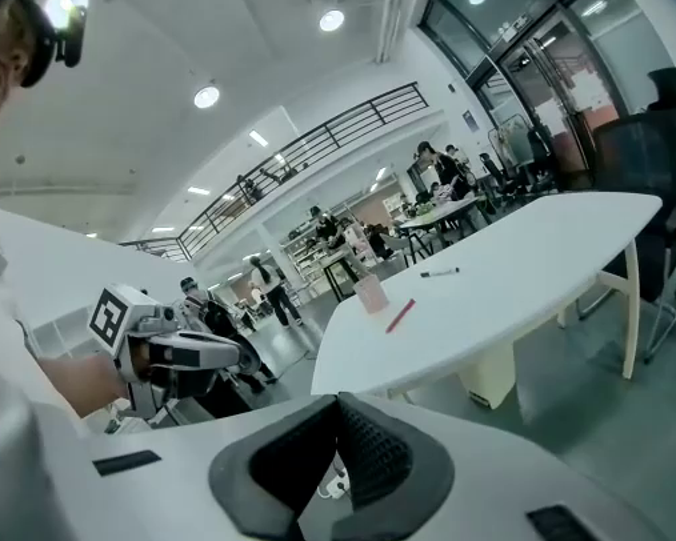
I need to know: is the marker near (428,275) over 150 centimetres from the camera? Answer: No
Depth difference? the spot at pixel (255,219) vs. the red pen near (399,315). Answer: About 429 centimetres
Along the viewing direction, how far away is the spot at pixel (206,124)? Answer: About 390 centimetres
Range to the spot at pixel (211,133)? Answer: About 420 centimetres
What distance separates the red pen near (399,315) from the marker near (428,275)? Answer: About 23 centimetres
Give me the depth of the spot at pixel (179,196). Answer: About 518 centimetres
